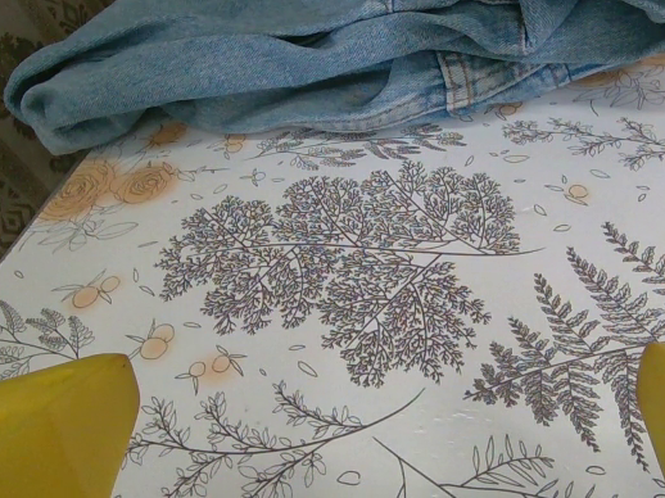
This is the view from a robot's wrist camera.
how far from the denim near 344,7 are the gripper tips right now
7.3 in.
